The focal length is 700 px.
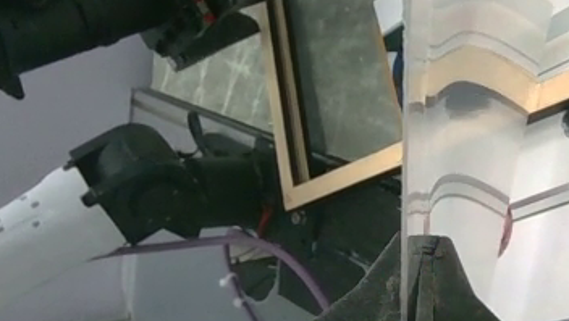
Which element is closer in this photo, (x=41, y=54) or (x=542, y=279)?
(x=542, y=279)

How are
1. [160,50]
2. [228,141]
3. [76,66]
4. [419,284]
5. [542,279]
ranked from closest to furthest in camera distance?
[419,284], [542,279], [160,50], [228,141], [76,66]

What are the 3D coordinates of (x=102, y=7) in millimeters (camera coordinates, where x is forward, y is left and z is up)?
(487, 113, 99)

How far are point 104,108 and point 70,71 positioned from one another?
5.7 centimetres

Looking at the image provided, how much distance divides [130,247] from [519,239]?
333 millimetres

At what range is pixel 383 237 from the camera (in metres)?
0.52

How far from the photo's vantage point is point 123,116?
2.974 ft

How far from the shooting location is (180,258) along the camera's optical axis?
2.664 feet

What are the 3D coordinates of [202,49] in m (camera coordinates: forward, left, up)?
(0.579, 0.061, 0.088)

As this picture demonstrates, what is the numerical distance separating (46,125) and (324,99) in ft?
1.32

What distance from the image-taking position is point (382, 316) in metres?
0.09

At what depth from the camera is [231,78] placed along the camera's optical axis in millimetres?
712

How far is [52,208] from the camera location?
564 millimetres

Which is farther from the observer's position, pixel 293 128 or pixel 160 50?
pixel 293 128

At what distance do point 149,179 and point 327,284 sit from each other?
0.16 metres

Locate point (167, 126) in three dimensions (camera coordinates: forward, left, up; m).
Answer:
(0.831, 0.125, 0.038)

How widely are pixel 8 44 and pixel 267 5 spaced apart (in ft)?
0.73

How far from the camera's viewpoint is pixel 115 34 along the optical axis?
502mm

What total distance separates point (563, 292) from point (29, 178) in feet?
2.15

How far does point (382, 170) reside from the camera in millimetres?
515

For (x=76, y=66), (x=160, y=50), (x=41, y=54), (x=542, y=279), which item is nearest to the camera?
(x=542, y=279)

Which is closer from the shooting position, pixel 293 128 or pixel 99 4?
pixel 99 4

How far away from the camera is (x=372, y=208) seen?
53.3cm
